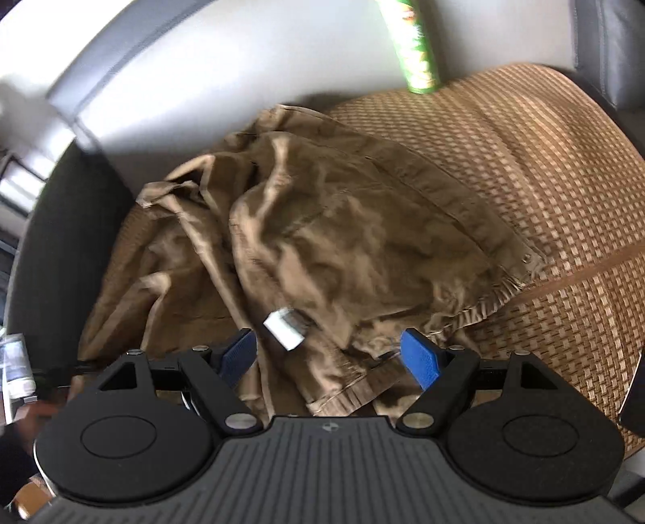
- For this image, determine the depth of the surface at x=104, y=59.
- Its depth is about 38.5 cm.
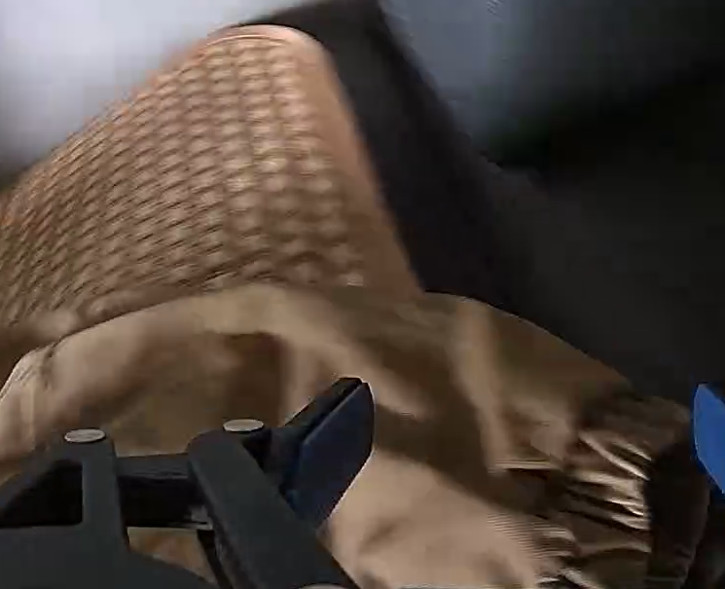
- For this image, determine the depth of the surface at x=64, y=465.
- Its depth is about 8.5 cm.
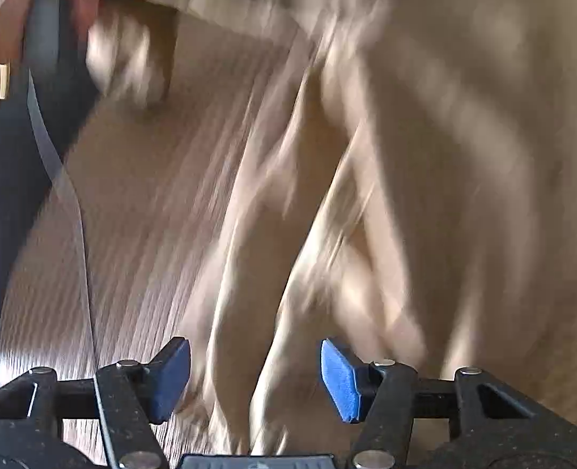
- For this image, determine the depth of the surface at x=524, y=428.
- Its depth is about 5.9 cm.
